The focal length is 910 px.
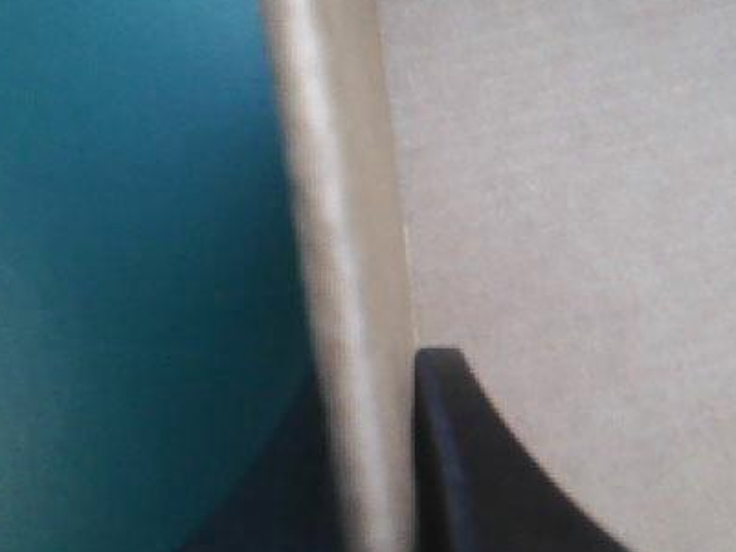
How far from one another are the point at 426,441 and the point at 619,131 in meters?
0.07

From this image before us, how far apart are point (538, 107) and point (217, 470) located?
11.4 cm

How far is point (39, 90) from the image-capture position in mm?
196

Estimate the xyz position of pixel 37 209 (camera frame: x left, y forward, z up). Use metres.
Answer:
(0.072, 0.201, 0.015)

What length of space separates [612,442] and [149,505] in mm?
109

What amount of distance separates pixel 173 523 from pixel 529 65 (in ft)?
0.43

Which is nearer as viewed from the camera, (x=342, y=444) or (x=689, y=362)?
(x=342, y=444)

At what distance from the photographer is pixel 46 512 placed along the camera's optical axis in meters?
0.21

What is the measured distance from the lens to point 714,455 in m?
0.16

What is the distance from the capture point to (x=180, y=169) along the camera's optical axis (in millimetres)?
200

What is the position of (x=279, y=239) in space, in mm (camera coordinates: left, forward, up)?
(20, 204, 8)

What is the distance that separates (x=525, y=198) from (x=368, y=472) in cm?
8.0

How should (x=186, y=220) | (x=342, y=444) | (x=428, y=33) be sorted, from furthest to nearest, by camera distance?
(x=186, y=220), (x=428, y=33), (x=342, y=444)

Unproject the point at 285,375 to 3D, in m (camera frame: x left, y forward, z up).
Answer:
(0.019, 0.209, -0.022)

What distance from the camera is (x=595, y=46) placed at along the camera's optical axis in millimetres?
147

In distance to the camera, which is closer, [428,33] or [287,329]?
[428,33]

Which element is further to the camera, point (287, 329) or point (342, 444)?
point (287, 329)

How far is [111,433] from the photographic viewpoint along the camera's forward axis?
210mm

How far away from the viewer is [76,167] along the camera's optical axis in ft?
0.65

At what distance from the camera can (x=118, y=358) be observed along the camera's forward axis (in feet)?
0.68

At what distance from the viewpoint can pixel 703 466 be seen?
156 mm

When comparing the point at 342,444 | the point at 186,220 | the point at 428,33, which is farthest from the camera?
the point at 186,220

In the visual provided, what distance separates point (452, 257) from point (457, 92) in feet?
0.09
